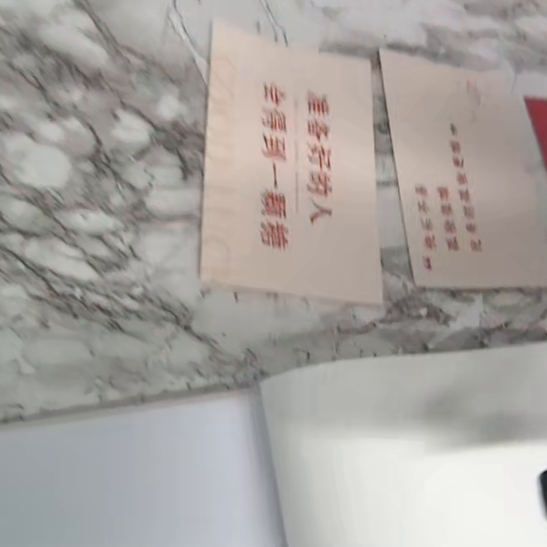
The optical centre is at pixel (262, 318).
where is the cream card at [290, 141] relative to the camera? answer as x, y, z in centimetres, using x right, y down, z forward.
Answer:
(0.4, -9.3, 28.4)
